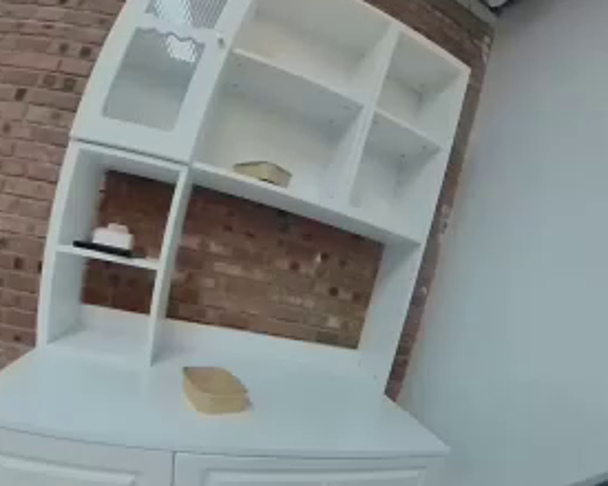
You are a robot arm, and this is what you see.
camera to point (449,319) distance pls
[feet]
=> 4.2 feet
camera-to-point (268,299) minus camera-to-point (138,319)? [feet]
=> 0.6 feet
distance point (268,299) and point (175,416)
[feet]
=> 2.2 feet
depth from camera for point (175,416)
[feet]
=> 1.9 feet
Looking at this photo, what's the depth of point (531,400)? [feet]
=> 2.5 feet
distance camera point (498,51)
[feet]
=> 5.2 feet
